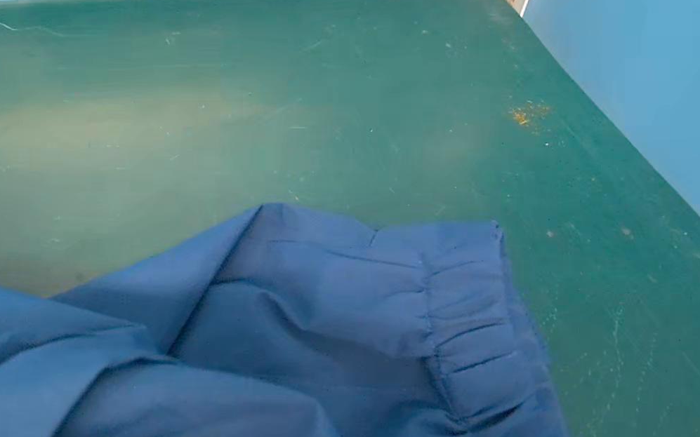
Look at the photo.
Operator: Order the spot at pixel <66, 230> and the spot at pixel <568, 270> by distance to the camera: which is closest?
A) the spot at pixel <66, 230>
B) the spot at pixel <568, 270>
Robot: A
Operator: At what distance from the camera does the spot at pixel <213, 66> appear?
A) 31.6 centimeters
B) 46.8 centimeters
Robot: A
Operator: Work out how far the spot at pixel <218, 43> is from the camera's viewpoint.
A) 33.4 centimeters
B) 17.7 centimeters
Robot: A
